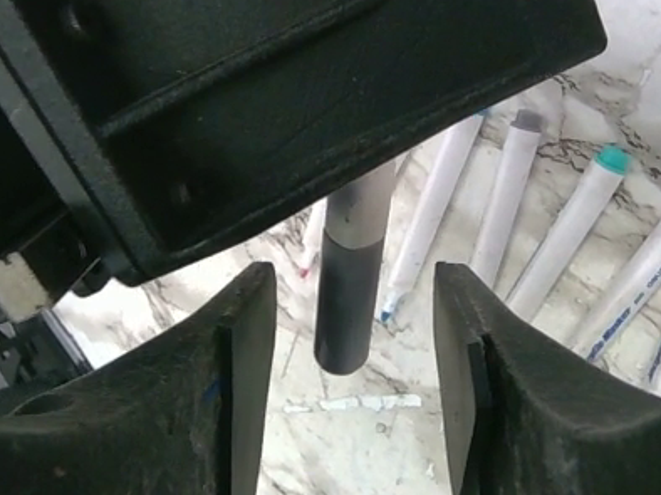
Input: Distance of point column 611, row 146 from the lens? Round it.
Output: 0.23 m.
Input: Find the distance between the teal cap at column 609, row 158 and point column 368, row 143. Round it.
Output: 0.16 m.
Input: In terms of distance to the camera, which is greater: point column 343, row 477 or point column 522, row 284?
Output: Point column 343, row 477.
Input: Figure out the depth difference between point column 74, row 301 and the closer teal cap at column 609, row 158
Round it.
Output: 0.27 m.
Input: Find the distance between point column 656, row 20 and the camera. Round it.
Output: 0.22 m.
Input: Judging from the image, how far is point column 343, row 477 from point column 611, row 146? Round it.
Output: 0.21 m.
